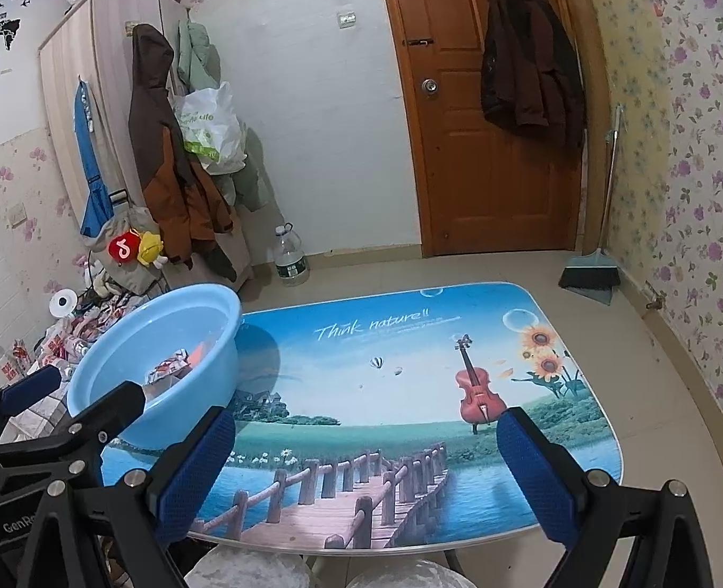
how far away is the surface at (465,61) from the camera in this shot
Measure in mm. 1178 mm
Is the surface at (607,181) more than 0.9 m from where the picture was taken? Yes
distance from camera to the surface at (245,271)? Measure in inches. 72.8 in
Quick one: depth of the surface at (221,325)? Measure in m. 0.397 m
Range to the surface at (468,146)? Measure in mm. 1411 mm
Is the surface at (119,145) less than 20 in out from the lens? No
